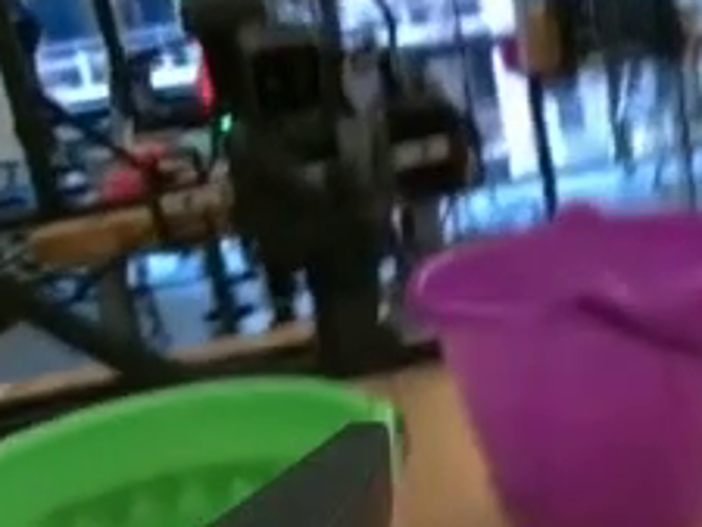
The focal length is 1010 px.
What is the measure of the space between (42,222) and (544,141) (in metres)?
2.99

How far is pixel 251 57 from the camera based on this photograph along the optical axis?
58.8 cm

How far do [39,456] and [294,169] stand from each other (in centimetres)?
25.2

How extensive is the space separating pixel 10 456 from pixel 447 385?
39.8cm

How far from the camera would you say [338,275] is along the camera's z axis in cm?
74.2

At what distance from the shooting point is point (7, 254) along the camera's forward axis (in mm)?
1879

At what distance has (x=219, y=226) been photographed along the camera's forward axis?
598 mm

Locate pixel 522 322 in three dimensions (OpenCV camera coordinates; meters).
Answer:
(0.068, 0.023, 0.395)

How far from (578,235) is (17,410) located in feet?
1.56

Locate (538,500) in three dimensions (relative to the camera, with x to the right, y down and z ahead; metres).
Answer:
(0.085, 0.107, 0.449)

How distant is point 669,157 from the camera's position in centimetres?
450.1

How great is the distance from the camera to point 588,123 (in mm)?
4494

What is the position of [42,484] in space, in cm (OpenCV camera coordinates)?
(-10.3, 7.6, 36.3)

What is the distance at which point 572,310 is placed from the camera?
0.39 metres

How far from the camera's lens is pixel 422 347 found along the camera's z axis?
766mm

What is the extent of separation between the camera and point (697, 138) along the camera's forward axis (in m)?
4.49
